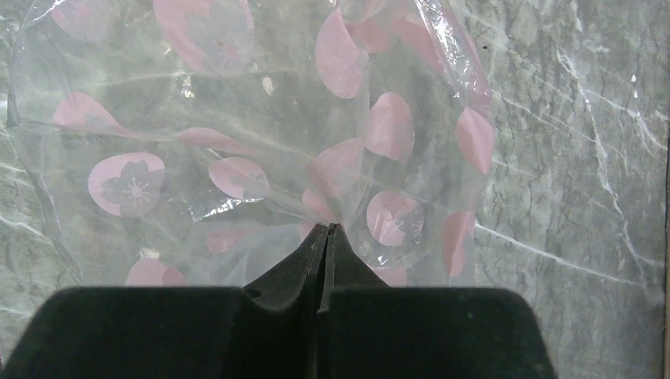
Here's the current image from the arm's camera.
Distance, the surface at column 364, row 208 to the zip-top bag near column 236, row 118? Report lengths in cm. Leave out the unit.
8.3
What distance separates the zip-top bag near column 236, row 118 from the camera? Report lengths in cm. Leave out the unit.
17.0
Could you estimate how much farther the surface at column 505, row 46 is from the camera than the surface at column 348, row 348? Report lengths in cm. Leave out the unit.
16.2
